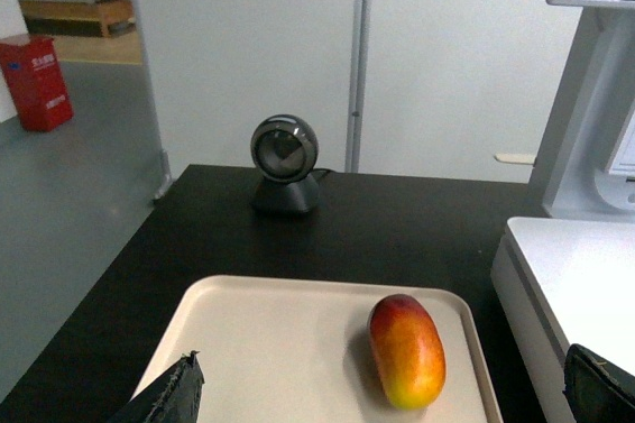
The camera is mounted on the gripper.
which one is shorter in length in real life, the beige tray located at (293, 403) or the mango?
The mango
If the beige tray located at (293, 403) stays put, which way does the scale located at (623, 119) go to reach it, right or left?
Left
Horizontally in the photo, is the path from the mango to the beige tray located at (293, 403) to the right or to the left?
Left
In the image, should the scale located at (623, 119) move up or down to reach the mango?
Down
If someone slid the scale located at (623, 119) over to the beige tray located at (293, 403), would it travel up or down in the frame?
Down
